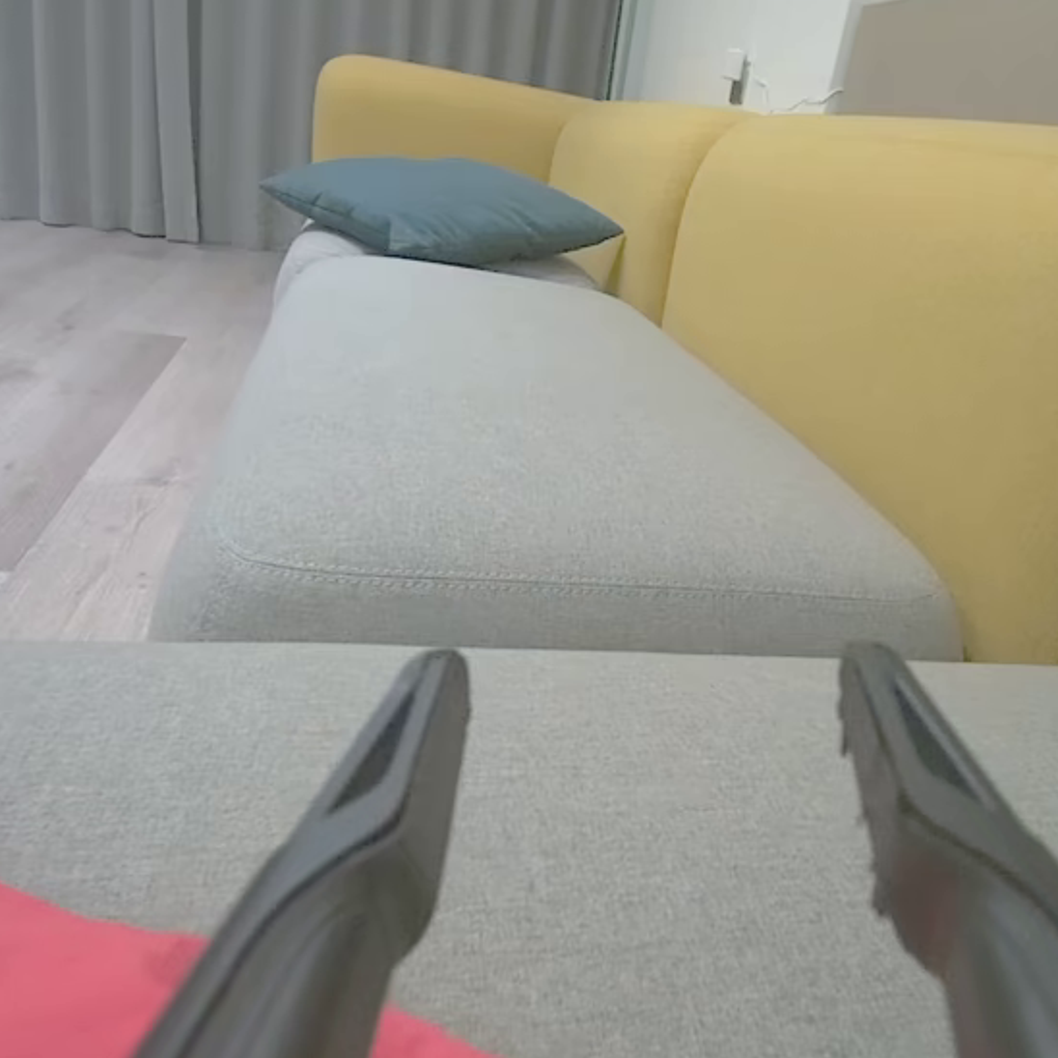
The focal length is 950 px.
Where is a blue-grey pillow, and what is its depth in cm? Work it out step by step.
Position in the image: (462, 211)
Endpoints: (289, 207), (606, 216)
Apparent size = √((606 - 289)² + (216 - 207)²) = 317 px
Real size ≈ 56.2 cm
Distance from the camera = focal length × real size / apparent size = 950 × 56.2 / 317 = 168.4 cm
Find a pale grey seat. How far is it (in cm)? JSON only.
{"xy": [659, 954], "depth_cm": 27.0}
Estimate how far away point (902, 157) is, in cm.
95.8
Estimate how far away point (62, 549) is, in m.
1.19
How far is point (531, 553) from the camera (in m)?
0.61
